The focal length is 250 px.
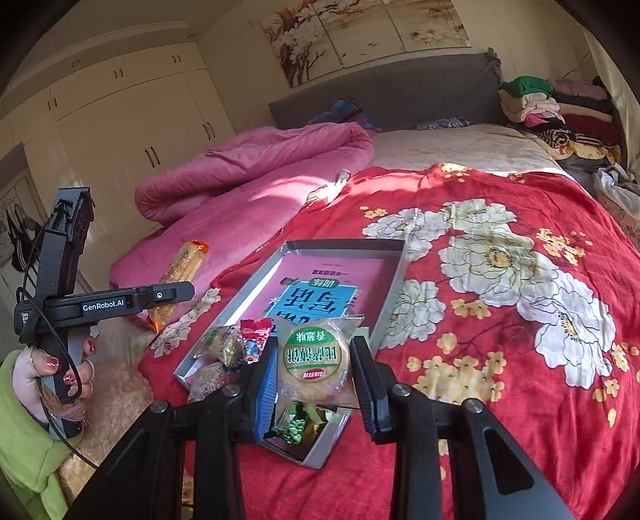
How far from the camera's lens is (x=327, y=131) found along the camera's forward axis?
2.780ft

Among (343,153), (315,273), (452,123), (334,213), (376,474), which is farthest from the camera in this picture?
(452,123)

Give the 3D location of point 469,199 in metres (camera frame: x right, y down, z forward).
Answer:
(0.321, -0.171, 0.426)

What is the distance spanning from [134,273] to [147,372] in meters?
0.202

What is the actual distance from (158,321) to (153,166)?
7.995 ft

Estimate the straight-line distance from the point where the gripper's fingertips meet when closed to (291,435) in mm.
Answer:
99

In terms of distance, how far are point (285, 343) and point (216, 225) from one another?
495 millimetres

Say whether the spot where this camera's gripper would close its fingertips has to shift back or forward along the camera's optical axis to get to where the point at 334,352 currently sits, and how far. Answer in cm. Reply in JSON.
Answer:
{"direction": "back", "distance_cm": 2.4}

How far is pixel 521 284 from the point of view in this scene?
0.217m

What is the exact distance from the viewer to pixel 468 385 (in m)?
0.174

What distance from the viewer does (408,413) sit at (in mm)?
63

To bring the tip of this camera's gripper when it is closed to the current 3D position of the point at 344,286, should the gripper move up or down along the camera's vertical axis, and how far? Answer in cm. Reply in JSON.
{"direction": "up", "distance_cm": 2.8}

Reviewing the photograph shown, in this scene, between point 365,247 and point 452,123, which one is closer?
point 365,247

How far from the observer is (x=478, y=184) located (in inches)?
17.57

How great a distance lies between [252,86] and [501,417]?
121.94 inches

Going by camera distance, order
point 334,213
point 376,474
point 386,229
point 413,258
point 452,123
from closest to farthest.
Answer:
1. point 376,474
2. point 413,258
3. point 386,229
4. point 334,213
5. point 452,123

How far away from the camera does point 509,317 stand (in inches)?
7.72

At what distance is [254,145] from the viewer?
83.2 cm

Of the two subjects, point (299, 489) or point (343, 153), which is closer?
point (299, 489)

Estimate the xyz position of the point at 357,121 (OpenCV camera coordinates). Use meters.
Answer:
(0.331, -1.300, 1.686)

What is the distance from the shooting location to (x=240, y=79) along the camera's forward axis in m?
2.014

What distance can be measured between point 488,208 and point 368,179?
14.66 inches

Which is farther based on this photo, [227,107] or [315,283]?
[227,107]

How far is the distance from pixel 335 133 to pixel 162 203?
734 millimetres

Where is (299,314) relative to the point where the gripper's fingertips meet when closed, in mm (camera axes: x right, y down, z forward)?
(-26, 10, 203)

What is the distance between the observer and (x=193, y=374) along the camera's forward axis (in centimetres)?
29.4

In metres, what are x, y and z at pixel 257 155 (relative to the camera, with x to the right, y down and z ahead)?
(-0.209, -0.440, 0.767)
